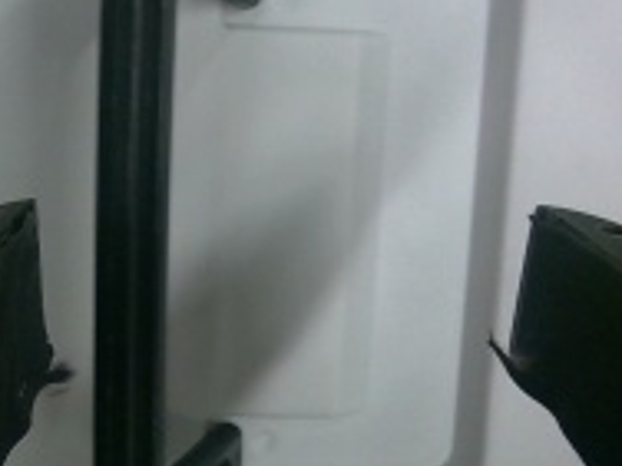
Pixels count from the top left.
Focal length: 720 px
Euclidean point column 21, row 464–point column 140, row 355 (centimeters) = 6.8
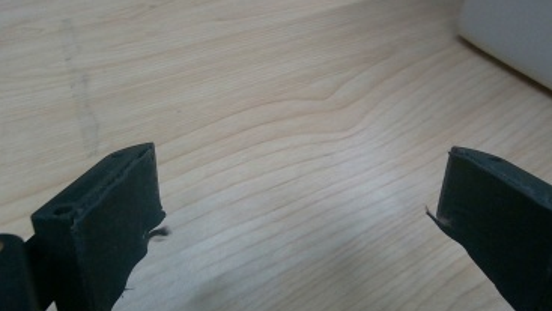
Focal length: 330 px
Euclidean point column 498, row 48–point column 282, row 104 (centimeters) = 13.0
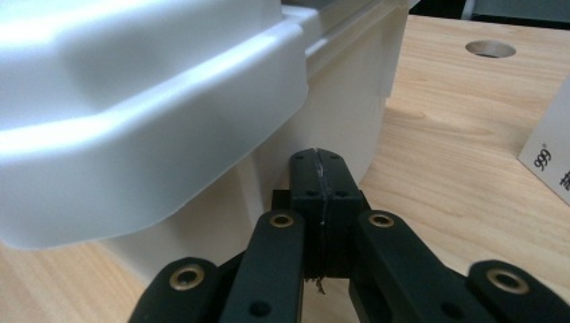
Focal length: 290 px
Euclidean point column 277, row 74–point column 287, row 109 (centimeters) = 1.0
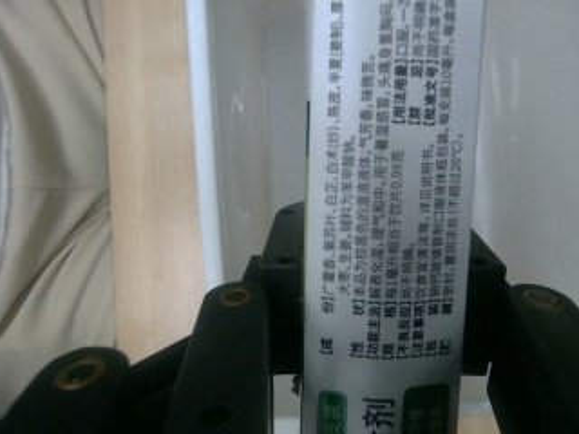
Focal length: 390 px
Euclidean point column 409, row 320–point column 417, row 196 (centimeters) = 2.2
